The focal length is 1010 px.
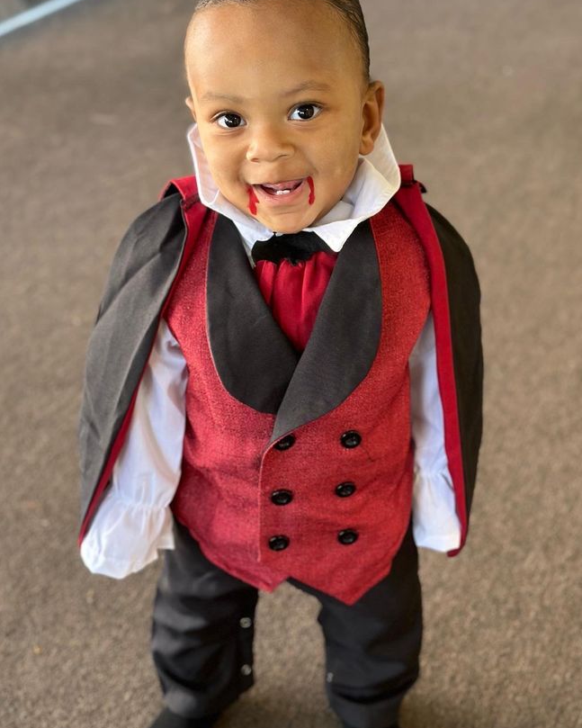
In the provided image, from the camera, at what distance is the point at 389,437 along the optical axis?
950 millimetres

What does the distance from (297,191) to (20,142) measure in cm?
186

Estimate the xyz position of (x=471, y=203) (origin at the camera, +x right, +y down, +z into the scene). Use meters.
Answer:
(0.40, -0.36, 2.27)

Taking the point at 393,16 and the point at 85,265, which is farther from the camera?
the point at 393,16

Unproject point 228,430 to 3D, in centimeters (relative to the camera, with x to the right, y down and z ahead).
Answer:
(-6, 6, 92)

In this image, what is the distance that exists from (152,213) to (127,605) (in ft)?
2.22

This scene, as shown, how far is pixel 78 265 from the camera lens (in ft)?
6.73

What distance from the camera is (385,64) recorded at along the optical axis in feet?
9.49

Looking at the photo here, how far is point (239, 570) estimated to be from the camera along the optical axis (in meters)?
1.04

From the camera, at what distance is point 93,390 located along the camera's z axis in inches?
37.6

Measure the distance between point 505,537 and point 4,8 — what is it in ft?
8.12

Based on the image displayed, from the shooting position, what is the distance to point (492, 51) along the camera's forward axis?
300cm

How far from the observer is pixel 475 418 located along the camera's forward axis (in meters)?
1.02

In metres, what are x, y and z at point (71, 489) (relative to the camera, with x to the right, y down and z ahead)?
(-0.34, 0.19, 1.56)

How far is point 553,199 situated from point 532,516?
3.27ft

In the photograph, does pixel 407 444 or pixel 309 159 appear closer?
pixel 309 159

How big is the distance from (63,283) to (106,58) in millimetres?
1210

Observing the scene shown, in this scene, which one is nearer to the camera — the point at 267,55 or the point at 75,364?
the point at 267,55

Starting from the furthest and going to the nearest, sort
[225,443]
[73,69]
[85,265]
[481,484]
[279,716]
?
[73,69], [85,265], [481,484], [279,716], [225,443]

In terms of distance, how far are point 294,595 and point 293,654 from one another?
0.32 feet

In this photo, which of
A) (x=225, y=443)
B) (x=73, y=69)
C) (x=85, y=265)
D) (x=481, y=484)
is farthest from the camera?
(x=73, y=69)

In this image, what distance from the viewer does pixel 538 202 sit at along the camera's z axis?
227 centimetres

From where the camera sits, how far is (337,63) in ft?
2.50
